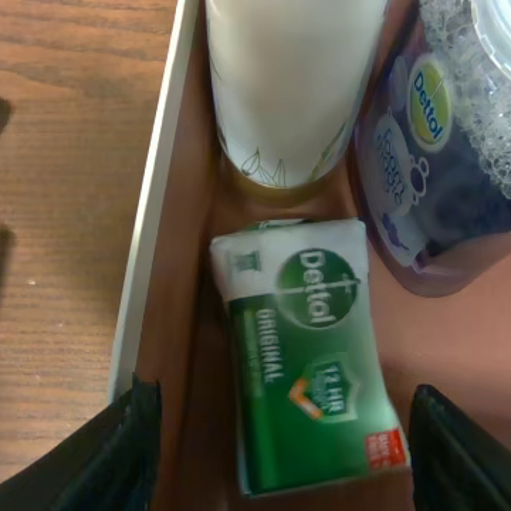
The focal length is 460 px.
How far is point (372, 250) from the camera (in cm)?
19.1
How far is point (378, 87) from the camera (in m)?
0.148
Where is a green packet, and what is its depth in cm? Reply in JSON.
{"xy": [320, 423], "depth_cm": 14.6}
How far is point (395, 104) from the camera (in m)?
0.134
